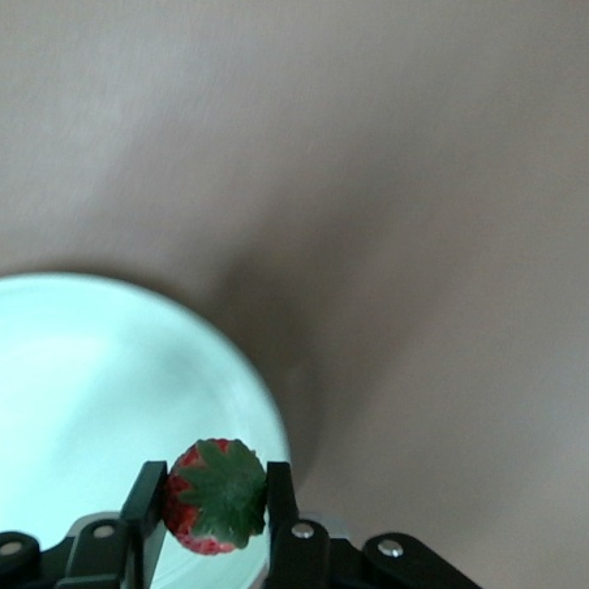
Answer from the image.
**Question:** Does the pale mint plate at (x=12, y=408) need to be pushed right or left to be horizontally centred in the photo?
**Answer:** Right.

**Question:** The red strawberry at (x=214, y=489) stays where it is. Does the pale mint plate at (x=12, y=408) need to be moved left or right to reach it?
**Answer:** Right.

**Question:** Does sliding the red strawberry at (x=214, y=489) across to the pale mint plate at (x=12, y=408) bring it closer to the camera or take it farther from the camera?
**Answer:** Farther.

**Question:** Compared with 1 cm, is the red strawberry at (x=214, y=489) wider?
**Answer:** Yes.

